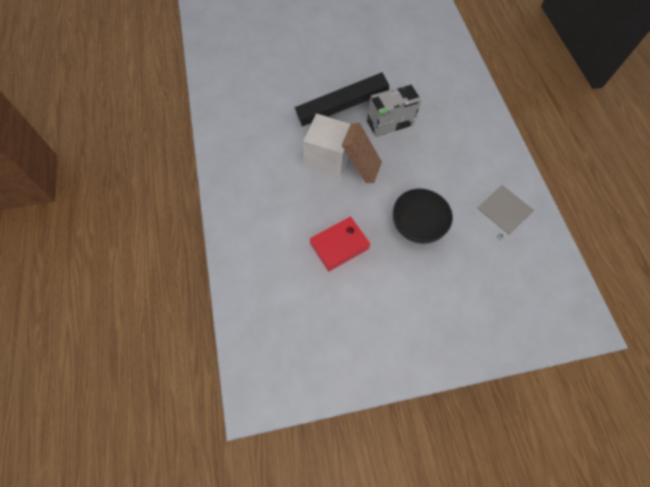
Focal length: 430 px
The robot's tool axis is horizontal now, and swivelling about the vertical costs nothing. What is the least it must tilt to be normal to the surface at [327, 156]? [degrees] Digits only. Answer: 0
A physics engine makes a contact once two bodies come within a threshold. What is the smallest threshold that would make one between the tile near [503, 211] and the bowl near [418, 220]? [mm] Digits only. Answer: 93
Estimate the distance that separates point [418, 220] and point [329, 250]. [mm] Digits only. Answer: 222
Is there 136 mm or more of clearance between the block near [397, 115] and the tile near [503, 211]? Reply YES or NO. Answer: YES
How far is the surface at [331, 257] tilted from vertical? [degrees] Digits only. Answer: 89
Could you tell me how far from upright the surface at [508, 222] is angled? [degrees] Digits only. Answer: 90
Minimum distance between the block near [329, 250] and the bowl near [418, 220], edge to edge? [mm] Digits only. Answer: 66
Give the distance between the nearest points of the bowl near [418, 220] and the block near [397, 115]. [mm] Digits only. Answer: 194
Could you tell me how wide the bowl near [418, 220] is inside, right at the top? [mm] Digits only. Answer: 126
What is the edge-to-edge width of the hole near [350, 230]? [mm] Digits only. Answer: 19
